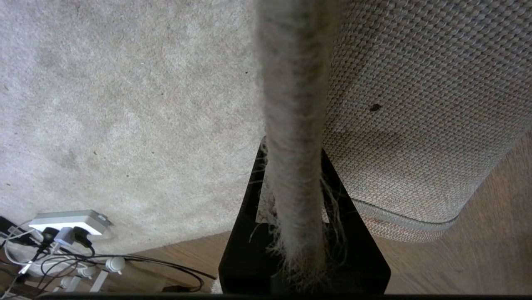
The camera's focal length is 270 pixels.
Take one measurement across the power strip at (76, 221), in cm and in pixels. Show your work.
True size ≈ 17.7 cm
Endpoints: (34, 218), (112, 224)
Apparent size = √((112 − 34)² + (224 − 218)²) = 78 px
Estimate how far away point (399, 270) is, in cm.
55.5
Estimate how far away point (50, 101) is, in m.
0.328
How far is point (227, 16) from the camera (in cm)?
22.5
